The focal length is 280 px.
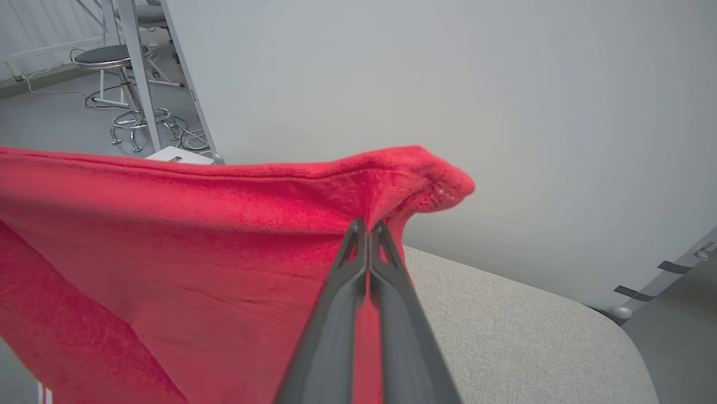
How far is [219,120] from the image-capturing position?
82.2cm

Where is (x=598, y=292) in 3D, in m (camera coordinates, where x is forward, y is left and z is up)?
(0.564, -0.510, -0.194)

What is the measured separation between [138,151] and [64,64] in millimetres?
1936

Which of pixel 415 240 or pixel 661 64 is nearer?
pixel 661 64

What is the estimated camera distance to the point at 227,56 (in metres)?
0.657

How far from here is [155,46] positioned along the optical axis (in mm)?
2348

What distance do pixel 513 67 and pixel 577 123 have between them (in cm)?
13.2

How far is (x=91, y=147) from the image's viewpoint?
4.630 feet

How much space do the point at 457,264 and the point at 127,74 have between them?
1760 millimetres

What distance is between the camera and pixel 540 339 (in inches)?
14.91

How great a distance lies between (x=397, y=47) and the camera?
0.471m

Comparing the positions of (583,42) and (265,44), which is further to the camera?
(265,44)

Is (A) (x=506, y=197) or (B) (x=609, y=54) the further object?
(A) (x=506, y=197)

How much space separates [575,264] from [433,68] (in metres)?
0.483

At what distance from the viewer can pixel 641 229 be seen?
45.3cm

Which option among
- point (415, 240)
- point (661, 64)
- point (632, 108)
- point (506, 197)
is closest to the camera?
point (661, 64)

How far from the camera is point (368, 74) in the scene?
1.717ft

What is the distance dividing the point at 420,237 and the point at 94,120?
2121 mm

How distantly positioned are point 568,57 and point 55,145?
7.276 feet

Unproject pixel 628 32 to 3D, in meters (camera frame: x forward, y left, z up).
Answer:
(0.330, -0.346, 0.216)

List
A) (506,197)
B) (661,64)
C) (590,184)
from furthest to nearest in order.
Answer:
(506,197) > (590,184) > (661,64)

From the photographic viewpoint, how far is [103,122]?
1628mm

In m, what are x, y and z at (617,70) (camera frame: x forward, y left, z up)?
(0.356, -0.353, 0.177)
